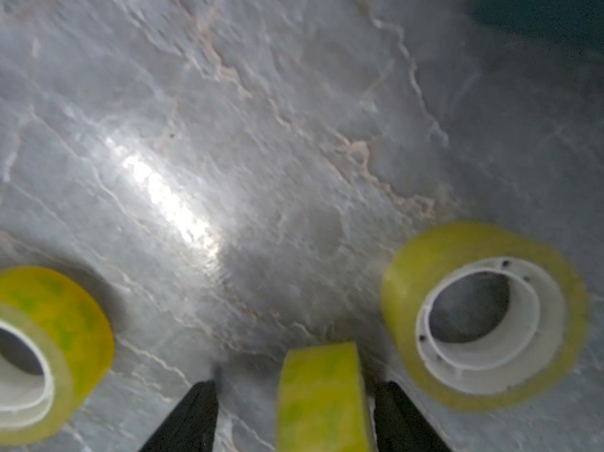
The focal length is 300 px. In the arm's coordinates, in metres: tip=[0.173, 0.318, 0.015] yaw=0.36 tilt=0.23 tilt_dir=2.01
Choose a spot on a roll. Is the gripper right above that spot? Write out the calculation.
Roll: pixel (6, 400)
Going straight down, the gripper lands at: (294, 402)
Offset right in the picture ≈ -0.085 m
Offset up in the picture ≈ 0.004 m
Picture right, in the arm's axes = (cos(yaw), sin(yaw)) = (cos(0.36), sin(0.36)) = (0.936, 0.352)
Picture up, in the arm's axes = (-sin(yaw), cos(yaw)) = (-0.352, 0.936)
Move = offset right * picture right + offset up * picture up = -0.085 * (0.936, 0.352) + 0.004 * (-0.352, 0.936) = (-0.081, -0.026) m
New position = tip + move = (0.173, 0.318) + (-0.081, -0.026) = (0.092, 0.292) m
Distance to move = sqrt((-0.081)^2 + (-0.026)^2) = 0.085 m
Lined up (within 0.02 m)? 0.085 >= 0.02, so no
